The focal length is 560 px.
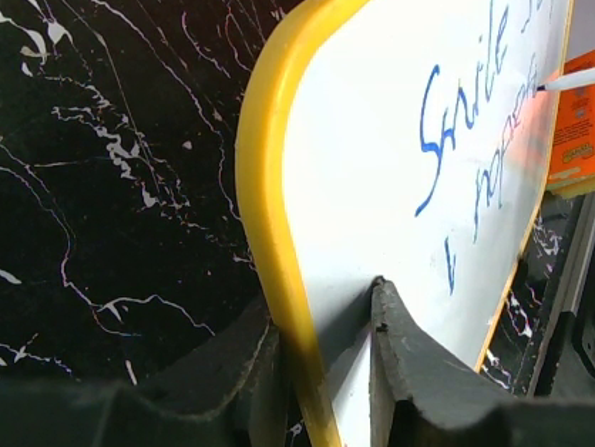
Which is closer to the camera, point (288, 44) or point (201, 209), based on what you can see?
point (288, 44)

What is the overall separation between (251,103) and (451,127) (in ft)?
0.344

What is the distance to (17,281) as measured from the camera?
211mm

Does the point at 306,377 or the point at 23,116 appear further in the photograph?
the point at 23,116

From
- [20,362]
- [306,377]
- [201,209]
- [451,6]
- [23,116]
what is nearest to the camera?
[306,377]

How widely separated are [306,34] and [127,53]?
7.90 inches

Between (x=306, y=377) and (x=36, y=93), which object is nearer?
(x=306, y=377)

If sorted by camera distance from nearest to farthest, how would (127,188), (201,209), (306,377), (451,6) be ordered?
(306,377) → (451,6) → (127,188) → (201,209)

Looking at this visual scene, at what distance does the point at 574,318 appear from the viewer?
497mm

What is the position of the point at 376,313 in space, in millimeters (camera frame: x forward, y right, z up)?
(117, 17, -19)

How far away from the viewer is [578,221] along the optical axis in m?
0.576

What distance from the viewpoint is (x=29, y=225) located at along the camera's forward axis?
219 millimetres

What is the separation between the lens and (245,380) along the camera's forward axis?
0.270 feet

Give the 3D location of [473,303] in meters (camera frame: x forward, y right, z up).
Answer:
(0.270, 0.087, -0.040)

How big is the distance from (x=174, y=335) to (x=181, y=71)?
0.429 feet

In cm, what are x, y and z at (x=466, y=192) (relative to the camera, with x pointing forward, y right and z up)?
(21.1, 6.5, 1.2)

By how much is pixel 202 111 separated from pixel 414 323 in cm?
20.6

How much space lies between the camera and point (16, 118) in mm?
225

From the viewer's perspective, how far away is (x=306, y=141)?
9.6cm

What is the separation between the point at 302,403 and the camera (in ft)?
0.407

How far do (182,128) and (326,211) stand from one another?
183 millimetres

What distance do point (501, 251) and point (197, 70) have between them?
19.5 centimetres

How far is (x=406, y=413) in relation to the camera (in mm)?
68
